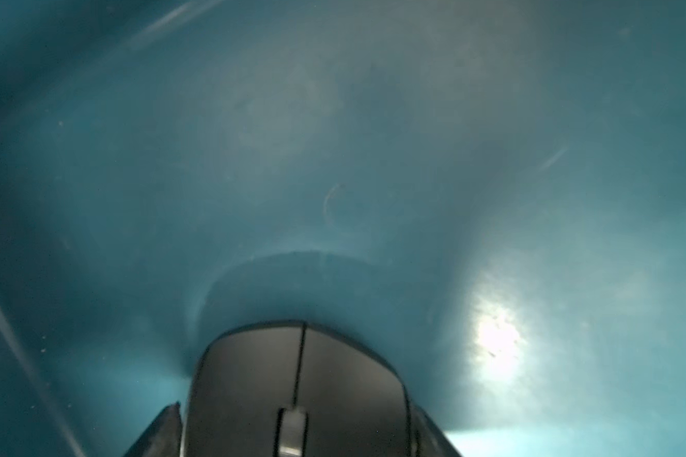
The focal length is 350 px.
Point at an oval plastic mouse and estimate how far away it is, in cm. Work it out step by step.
Pixel: (298, 451)
Edge pixels: (184, 430), (411, 430)
Apparent span = 411 - 184 = 227 px
Real span ≈ 5.7 cm
Depth = focal length · real span / apparent span = 350 · 5.7 / 227 = 8.8 cm
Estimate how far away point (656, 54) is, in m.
0.066
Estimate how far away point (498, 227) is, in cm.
8.1
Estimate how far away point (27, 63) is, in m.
0.083
